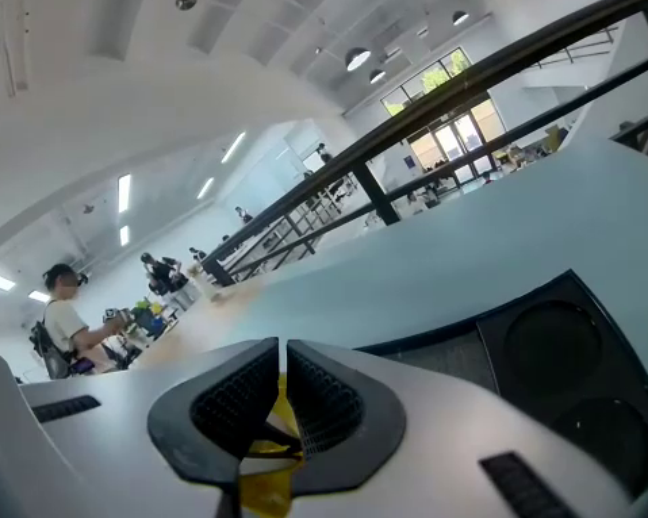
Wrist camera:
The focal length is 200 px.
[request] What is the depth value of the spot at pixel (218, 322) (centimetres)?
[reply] 87.4 centimetres
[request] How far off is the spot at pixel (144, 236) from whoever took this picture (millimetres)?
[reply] 3799 millimetres
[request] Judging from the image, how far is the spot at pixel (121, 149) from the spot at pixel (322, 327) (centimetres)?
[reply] 220.3 centimetres
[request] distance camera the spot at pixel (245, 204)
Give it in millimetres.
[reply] 5016 millimetres
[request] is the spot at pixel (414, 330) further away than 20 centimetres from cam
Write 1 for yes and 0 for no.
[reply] 1
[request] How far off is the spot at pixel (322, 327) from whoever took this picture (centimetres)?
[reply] 45.3 centimetres
